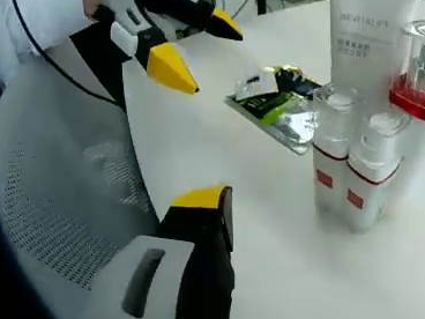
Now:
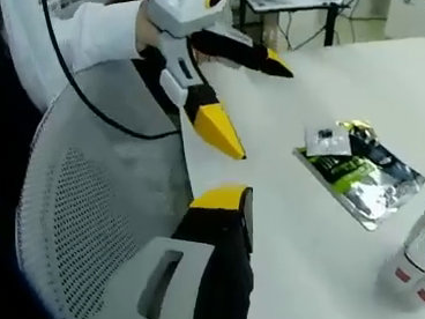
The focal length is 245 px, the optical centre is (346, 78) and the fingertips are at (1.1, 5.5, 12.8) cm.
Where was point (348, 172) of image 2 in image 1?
[276, 106]
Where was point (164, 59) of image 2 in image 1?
[113, 13]
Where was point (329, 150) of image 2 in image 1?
[257, 92]
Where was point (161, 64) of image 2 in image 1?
[110, 19]
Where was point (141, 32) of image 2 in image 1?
out of view
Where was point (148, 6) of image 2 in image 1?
out of view
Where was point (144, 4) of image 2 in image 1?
out of view
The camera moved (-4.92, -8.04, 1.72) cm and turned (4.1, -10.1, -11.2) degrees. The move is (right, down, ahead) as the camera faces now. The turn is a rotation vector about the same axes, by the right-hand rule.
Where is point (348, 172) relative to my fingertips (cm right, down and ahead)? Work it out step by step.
Same point in image 1: (276, 106)
Lens distortion: too large to triangulate
Depth by eye ≈ 31.5 cm
Right of the camera ≈ 0.4 cm
Down from the camera ≈ 12.8 cm
Offset = (right, down, depth) - fingertips = (0.4, 12.8, 31.5) - (1.1, 5.5, 12.8) = (-0.7, 7.3, 18.7) cm
If I closed now, would that point be between the fingertips? no
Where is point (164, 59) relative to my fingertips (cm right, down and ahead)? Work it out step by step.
Same point in image 1: (113, 13)
Lens distortion: too large to triangulate
Depth by eye ≈ 17.2 cm
Right of the camera ≈ -16.1 cm
Down from the camera ≈ -1.7 cm
Offset = (right, down, depth) - fingertips = (-16.1, -1.7, 17.2) - (1.1, 5.5, 12.8) = (-17.2, -7.2, 4.4) cm
If I closed now, would that point be between the fingertips? no
